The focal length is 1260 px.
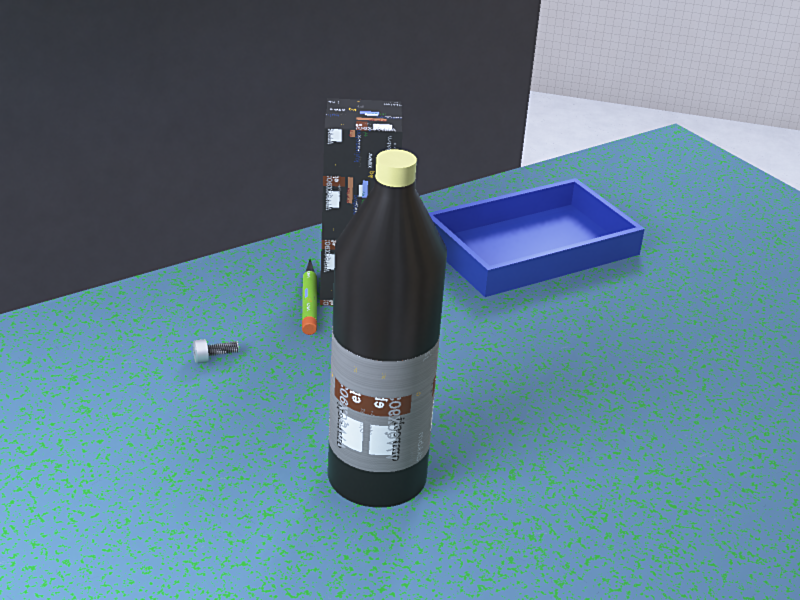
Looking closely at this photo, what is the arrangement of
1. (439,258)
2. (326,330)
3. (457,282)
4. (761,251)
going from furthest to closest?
(761,251) → (457,282) → (326,330) → (439,258)

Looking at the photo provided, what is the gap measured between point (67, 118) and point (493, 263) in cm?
58.0

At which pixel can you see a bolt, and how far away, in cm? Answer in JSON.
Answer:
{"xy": [211, 349], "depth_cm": 123.0}

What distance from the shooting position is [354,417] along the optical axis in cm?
103.1

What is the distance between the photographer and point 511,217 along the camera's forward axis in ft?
4.922

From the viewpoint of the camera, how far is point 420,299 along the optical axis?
3.177ft

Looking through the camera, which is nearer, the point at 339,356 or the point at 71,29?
the point at 339,356

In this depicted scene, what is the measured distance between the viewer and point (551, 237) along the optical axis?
1.471m

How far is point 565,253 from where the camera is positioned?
4.561 ft

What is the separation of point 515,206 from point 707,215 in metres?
0.245

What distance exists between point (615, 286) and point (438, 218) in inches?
8.46

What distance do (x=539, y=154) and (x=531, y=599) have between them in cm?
262.0

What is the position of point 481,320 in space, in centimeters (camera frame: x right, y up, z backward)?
(8.6, -2.2, -132.4)

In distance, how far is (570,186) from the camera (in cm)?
152.3

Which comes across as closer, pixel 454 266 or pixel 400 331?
pixel 400 331

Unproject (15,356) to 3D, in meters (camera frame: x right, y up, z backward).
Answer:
(-0.374, -0.055, -1.226)

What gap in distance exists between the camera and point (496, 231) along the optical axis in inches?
58.08

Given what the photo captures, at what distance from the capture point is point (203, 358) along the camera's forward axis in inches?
48.14

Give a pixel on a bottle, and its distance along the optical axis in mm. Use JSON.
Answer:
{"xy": [385, 341], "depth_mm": 981}
